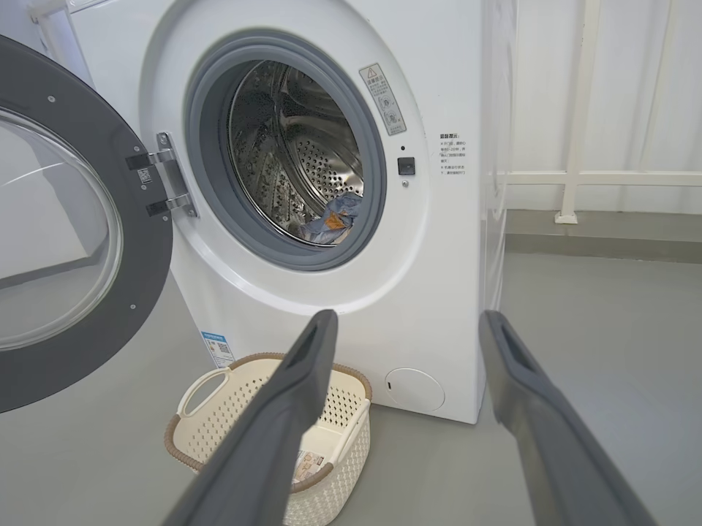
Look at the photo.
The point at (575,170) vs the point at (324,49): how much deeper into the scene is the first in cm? Roughly 61.4 cm farther from the camera.
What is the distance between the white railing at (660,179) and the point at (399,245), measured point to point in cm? The distance is about 99.8 cm.
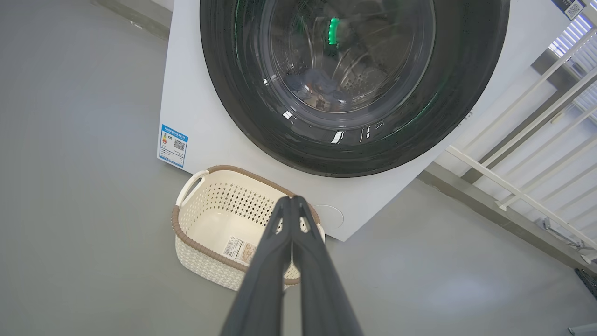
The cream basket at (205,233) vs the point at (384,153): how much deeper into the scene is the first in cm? Roughly 8.4 cm farther from the camera.
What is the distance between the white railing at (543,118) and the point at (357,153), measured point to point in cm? The distance is about 145.8 cm.
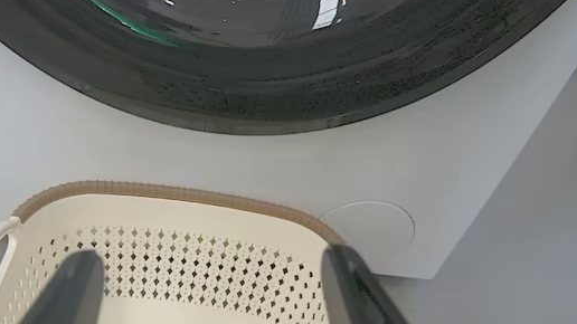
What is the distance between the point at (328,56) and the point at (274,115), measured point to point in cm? The distance is about 5.6 cm.
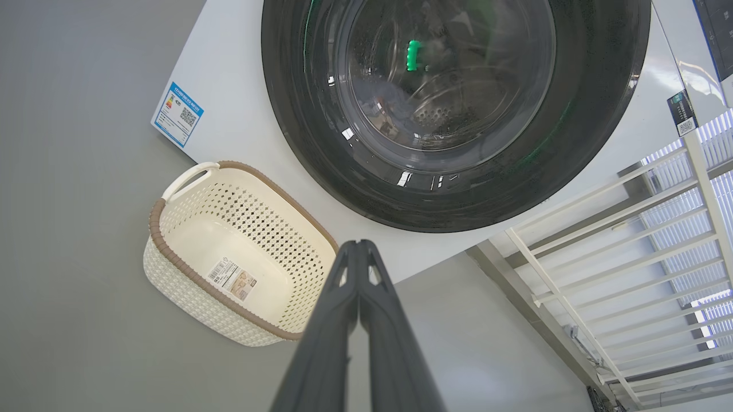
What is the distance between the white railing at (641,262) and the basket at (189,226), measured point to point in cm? The distance is about 192.7 cm.
